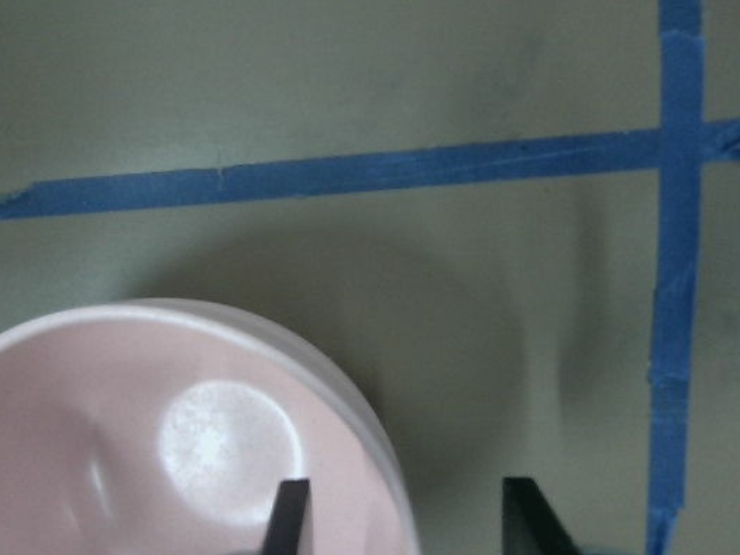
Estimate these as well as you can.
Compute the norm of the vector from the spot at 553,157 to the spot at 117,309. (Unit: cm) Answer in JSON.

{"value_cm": 11.1}

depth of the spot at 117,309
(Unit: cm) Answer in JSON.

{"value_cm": 14.7}

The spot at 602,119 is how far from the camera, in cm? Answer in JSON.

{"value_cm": 16.2}

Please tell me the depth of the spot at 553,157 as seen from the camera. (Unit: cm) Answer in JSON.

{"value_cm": 16.6}

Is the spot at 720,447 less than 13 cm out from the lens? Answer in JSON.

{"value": false}

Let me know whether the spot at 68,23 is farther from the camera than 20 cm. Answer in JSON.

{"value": false}

